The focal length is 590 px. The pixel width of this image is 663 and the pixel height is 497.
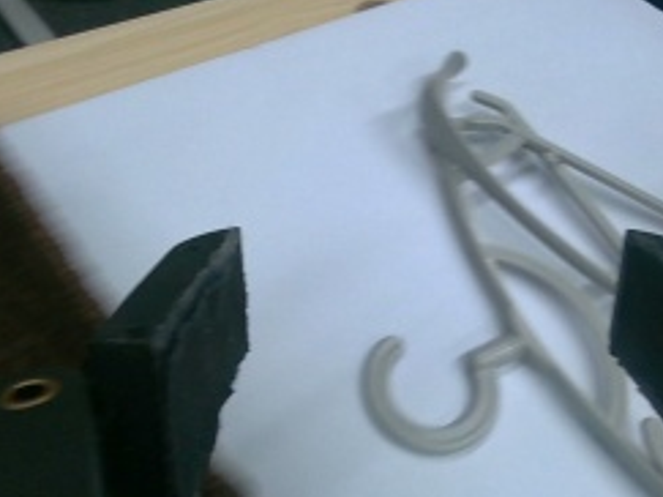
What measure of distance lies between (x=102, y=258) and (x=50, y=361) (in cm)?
6.4

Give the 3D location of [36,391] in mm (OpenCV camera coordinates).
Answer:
(-33, 16, 71)

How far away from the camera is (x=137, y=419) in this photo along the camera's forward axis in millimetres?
70

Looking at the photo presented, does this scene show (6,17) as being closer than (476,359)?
No

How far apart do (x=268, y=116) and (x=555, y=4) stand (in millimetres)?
325

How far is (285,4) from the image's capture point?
0.52 m

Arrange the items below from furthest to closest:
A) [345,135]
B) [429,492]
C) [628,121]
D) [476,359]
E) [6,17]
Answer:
[6,17]
[628,121]
[345,135]
[476,359]
[429,492]

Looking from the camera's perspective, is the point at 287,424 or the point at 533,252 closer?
the point at 287,424

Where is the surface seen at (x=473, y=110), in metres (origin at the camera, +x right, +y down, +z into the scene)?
(0.105, -0.102, 0.430)

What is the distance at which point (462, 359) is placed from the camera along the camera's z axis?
0.990 feet

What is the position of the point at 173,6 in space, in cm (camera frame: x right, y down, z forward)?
(-43.7, -67.2, 166.4)

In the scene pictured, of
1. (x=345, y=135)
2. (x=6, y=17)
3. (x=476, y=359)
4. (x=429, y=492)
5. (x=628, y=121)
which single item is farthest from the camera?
(x=6, y=17)

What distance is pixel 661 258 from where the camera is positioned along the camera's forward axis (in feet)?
0.28

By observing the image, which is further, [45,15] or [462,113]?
[45,15]

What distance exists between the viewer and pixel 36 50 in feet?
1.45

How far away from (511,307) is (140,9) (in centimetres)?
160.0

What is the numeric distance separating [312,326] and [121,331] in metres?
0.24

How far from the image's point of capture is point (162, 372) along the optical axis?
2.69 inches

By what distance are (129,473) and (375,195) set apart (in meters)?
0.30

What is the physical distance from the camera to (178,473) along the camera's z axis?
0.07 m

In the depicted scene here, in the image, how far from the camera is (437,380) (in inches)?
11.53

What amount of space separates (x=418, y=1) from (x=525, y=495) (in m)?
0.41

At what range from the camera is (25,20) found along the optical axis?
1.49m
